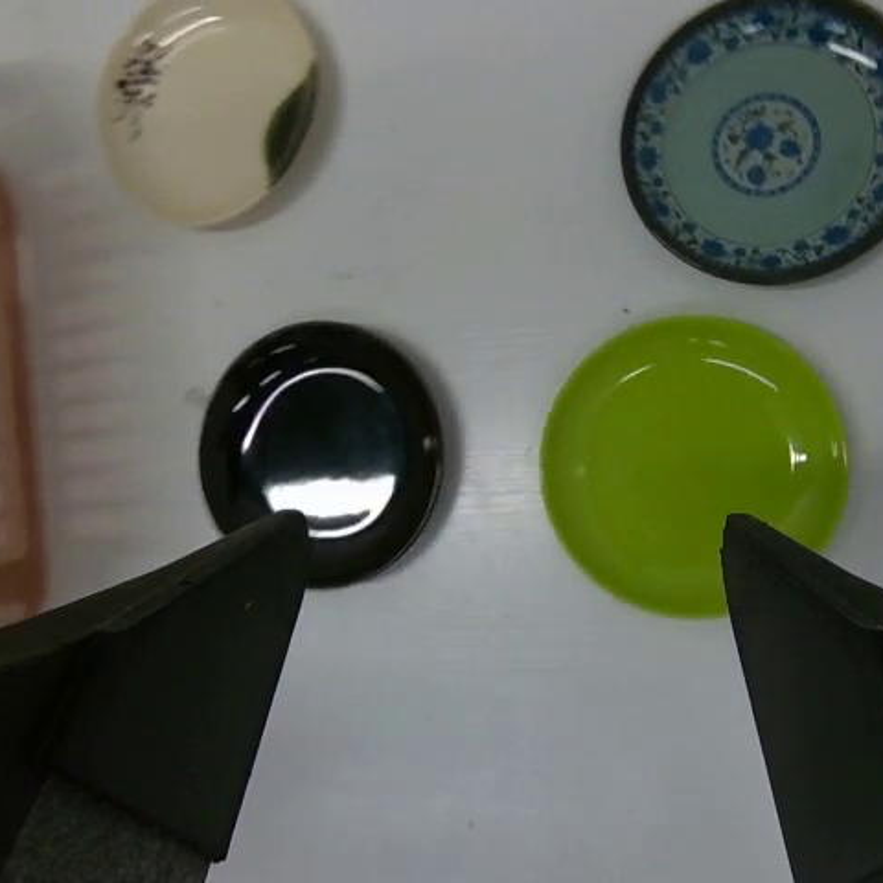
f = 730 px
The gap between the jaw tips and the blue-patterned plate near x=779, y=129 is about 31.3 cm.
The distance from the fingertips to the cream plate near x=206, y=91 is 42.9 cm.
